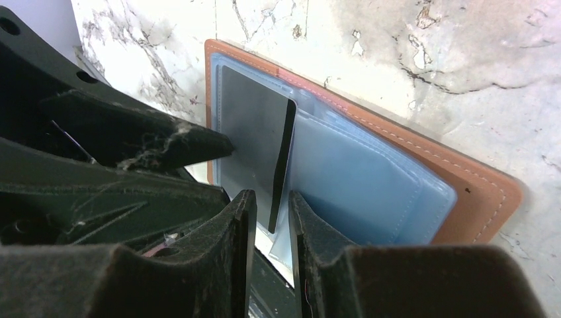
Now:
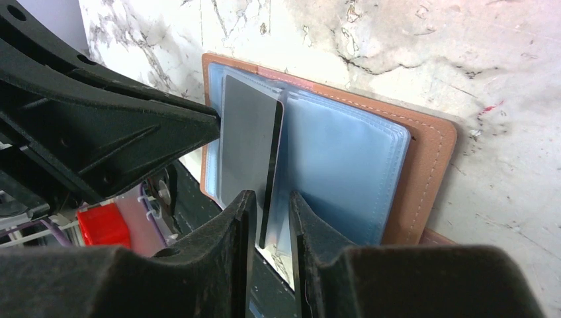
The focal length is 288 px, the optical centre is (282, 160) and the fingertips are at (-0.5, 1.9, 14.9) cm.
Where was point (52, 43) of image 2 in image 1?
[49, 60]
